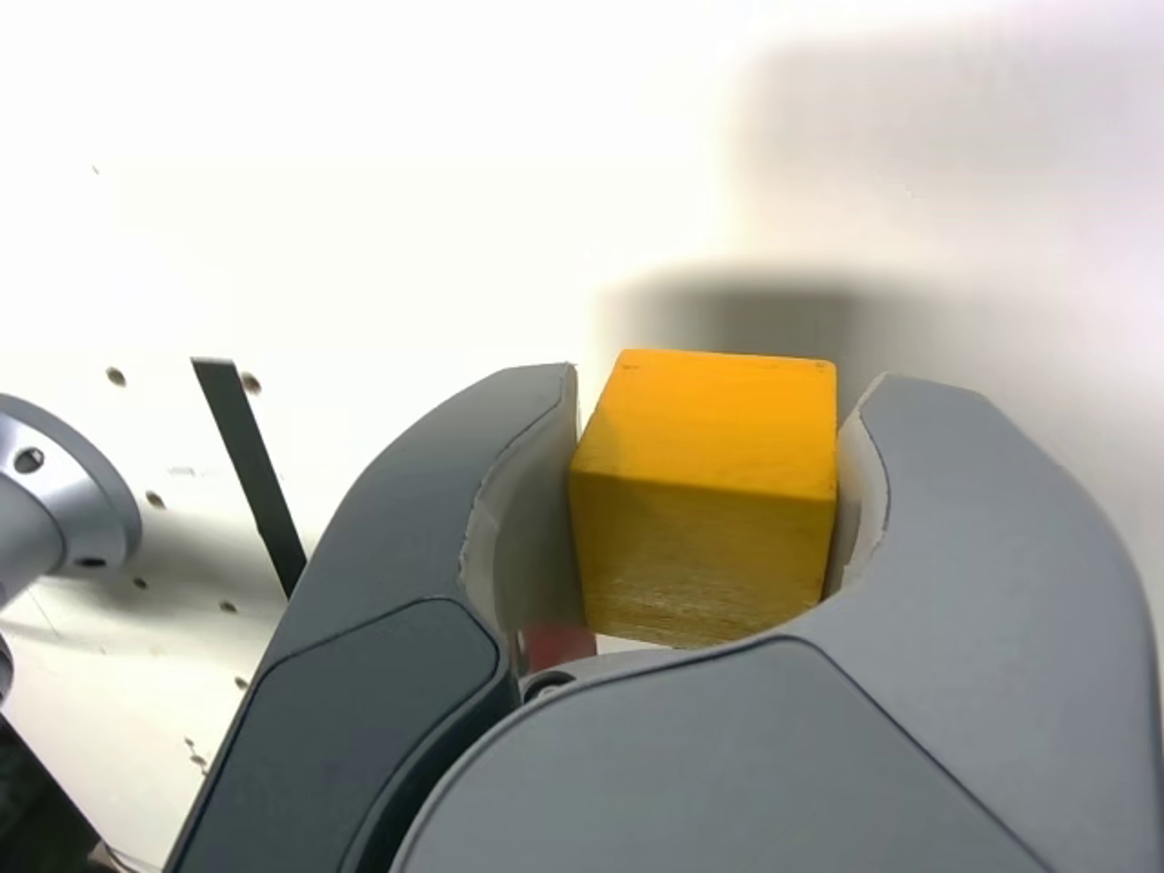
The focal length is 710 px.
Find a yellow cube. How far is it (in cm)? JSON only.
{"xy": [704, 459], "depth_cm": 10.6}
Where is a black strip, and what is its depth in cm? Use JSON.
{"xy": [220, 381], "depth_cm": 28.0}
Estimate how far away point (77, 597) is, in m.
0.39
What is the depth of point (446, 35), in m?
0.19
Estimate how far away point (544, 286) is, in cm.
22.7
